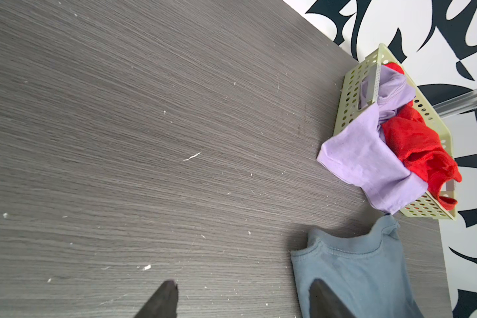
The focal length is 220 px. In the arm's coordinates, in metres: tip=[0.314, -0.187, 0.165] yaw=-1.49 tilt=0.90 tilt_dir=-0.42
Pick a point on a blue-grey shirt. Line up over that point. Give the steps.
Blue-grey shirt: pixel (361, 287)
Going straight down, the gripper lands at: (157, 264)
Gap right in the picture ≈ 0.310 m
Gap up in the picture ≈ -0.047 m
Picture right, in the arm's axes = (cos(yaw), sin(yaw)) = (cos(-1.49), sin(-1.49)) = (0.081, -0.997)
Picture up, in the arm's axes = (-sin(yaw), cos(yaw)) = (0.997, 0.081)
Move = gap right × picture right + gap up × picture up = 0.310 × (0.081, -0.997) + (-0.047) × (0.997, 0.081) = (-0.022, -0.313) m
Target = tip + move = (0.314, -0.187) + (-0.022, -0.313) = (0.292, -0.500) m
Length of the move = √((-0.022)² + (-0.313)²) = 0.314 m
Lined up already (within 0.02 m)? 0.314 ≥ 0.02, so no
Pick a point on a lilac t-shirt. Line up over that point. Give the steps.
Lilac t-shirt: pixel (361, 164)
Going straight down, the gripper lands at: (157, 264)
Gap right in the picture ≈ 0.304 m
Gap up in the picture ≈ 0.132 m
Picture right, in the arm's axes = (cos(yaw), sin(yaw)) = (cos(-1.49), sin(-1.49)) = (0.081, -0.997)
Picture up, in the arm's axes = (-sin(yaw), cos(yaw)) = (0.997, 0.081)
Move = gap right × picture right + gap up × picture up = 0.304 × (0.081, -0.997) + 0.132 × (0.997, 0.081) = (0.156, -0.292) m
Target = tip + move = (0.314, -0.187) + (0.156, -0.292) = (0.470, -0.479) m
Length of the move = √(0.156² + (-0.292)²) = 0.331 m
Lined up already (within 0.02 m)? 0.331 ≥ 0.02, so no
